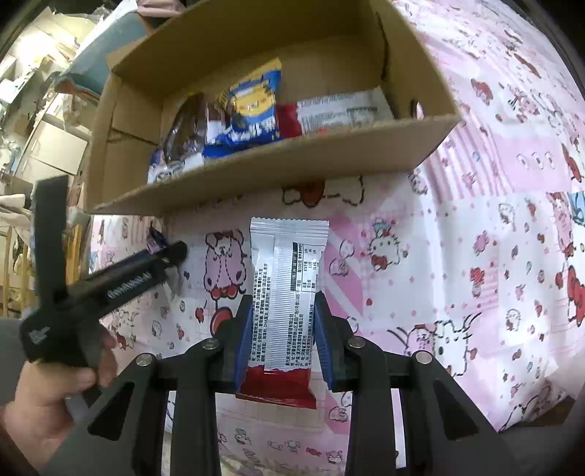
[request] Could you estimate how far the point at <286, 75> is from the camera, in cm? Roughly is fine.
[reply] 19 cm
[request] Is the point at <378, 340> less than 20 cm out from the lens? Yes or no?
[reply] yes
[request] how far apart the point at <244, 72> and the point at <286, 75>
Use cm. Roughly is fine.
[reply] 5 cm
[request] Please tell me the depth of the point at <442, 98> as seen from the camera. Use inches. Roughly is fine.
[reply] 3 in
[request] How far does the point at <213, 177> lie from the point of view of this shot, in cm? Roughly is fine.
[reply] 12 cm
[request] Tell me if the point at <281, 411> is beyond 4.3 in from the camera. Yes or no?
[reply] yes
